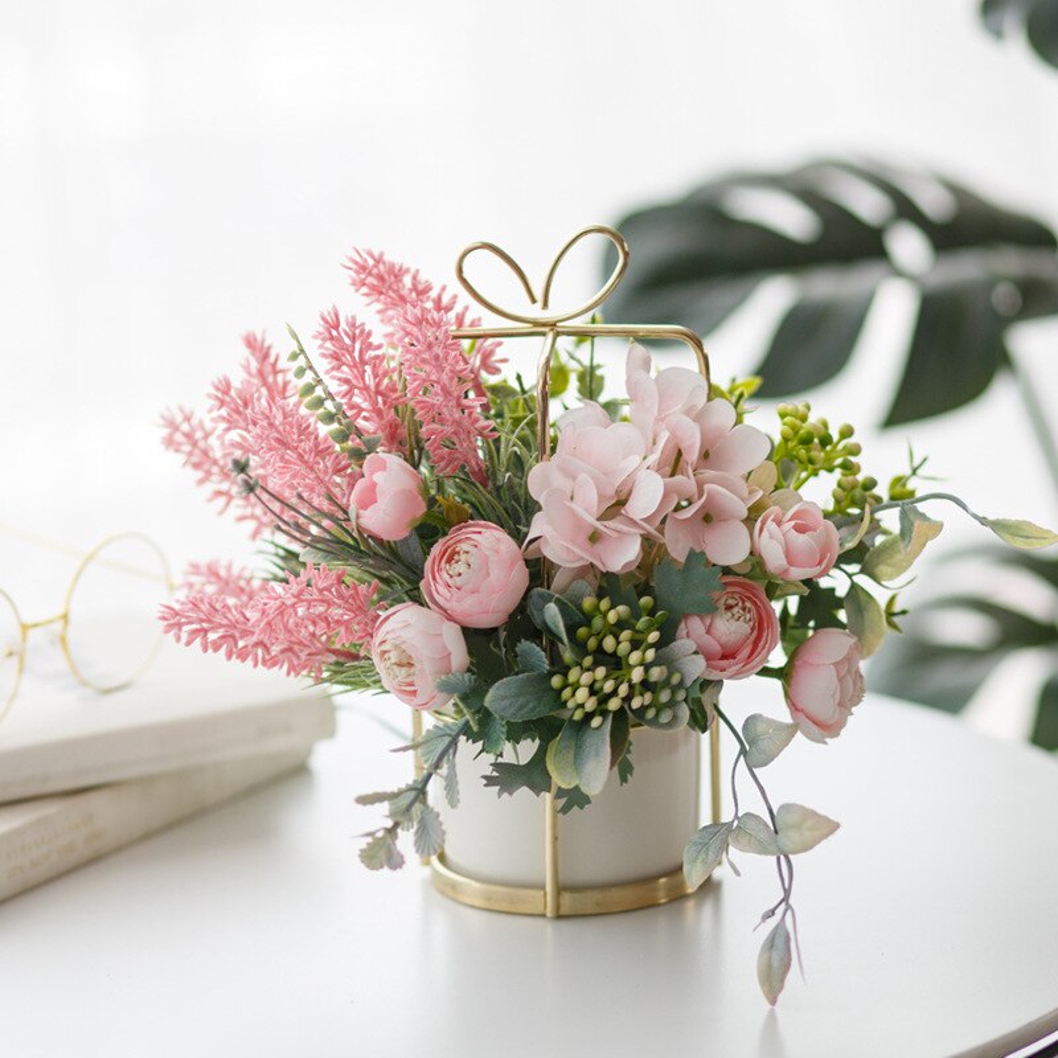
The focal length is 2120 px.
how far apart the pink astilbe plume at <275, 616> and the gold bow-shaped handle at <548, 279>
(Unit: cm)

15 cm

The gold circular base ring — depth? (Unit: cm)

75 cm

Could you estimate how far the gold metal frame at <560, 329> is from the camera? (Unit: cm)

74 cm

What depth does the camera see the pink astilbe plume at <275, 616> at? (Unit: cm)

70 cm

